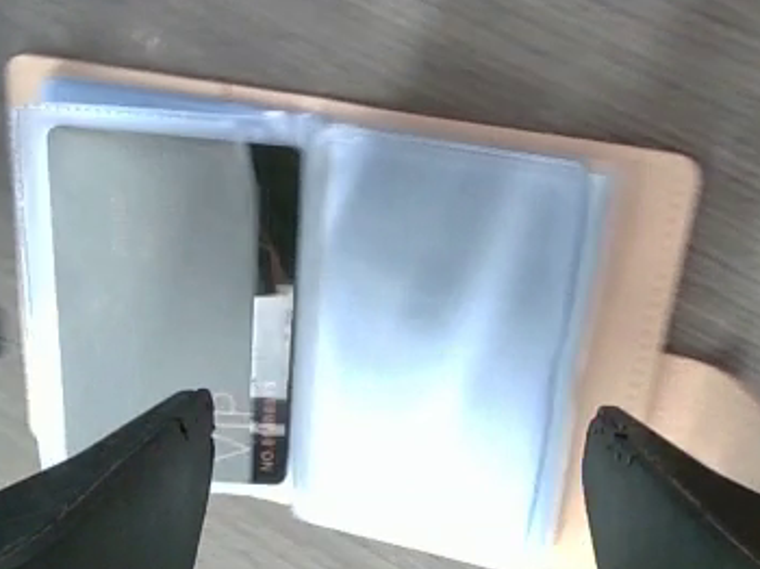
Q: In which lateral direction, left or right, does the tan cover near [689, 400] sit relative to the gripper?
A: right
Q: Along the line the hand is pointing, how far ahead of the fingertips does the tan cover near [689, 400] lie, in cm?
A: 2.0
